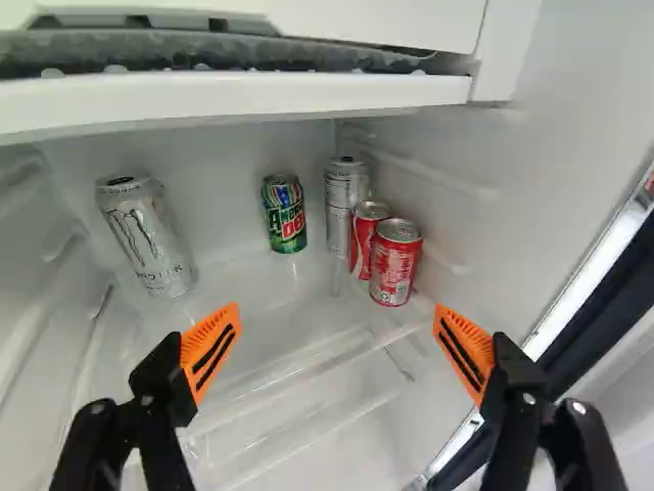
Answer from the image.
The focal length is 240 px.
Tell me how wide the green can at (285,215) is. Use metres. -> It's about 0.058 metres across.
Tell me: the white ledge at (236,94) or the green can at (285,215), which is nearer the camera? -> The white ledge sits closer.
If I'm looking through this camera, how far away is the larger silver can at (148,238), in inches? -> About 10.8 inches.
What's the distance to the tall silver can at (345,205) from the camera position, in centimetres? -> It's roughly 34.6 centimetres from the lens.
